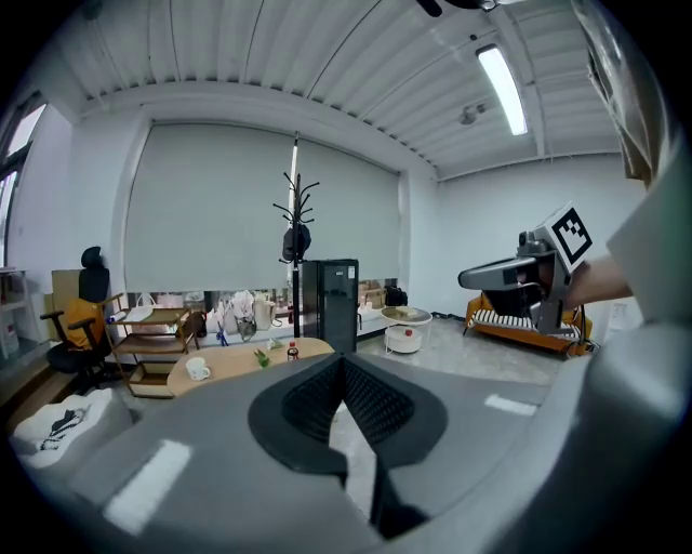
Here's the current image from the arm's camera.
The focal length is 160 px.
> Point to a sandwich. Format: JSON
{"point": null}
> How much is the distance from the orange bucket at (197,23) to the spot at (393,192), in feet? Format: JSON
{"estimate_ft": null}
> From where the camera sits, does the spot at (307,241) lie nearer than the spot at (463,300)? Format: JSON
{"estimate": true}
